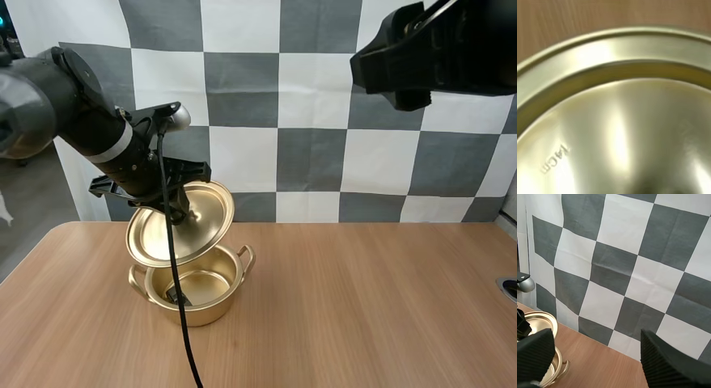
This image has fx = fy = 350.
<question>How far is the lid seen at column 647, row 144 from where the picture was taken? (in cm)</question>
<answer>15 centimeters</answer>
<question>How far away from the viewer does the point at column 547, row 119 sit? (in cm)</question>
<answer>16 centimeters</answer>
<question>Give me the depth of the point at column 558, row 69. (in cm)</question>
<answer>16 centimeters</answer>
<question>Tell me how far into the scene the point at column 644, row 64 sits, measured from the camera. (in cm)</question>
<answer>15 centimeters</answer>
<question>Camera-to-point at column 640, row 127 range? (in cm)</question>
<answer>15 centimeters</answer>
<question>What's the range from the camera to the point at column 654, row 102? (in cm)</question>
<answer>16 centimeters</answer>
